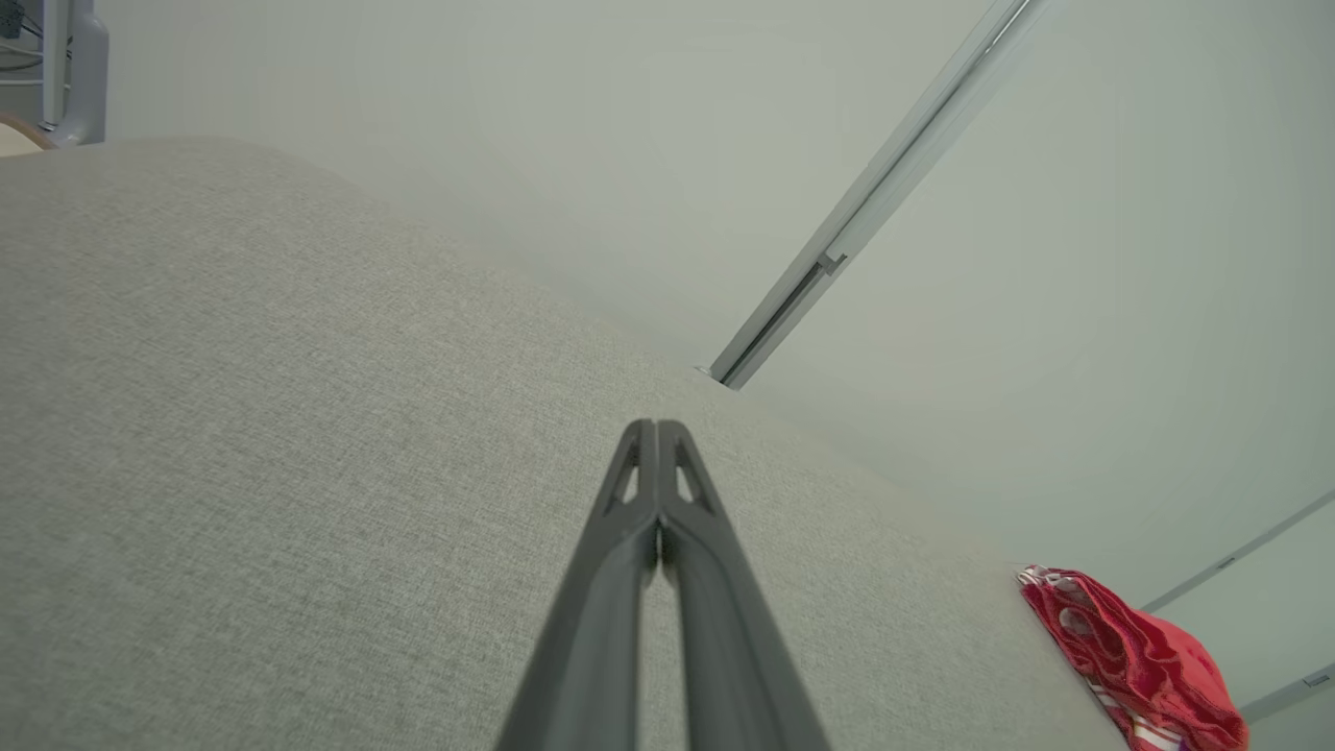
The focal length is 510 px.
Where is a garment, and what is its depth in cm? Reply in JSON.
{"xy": [1132, 657], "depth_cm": 41.8}
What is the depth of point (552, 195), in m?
0.73
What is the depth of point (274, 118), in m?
0.68
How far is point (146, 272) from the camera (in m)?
0.23
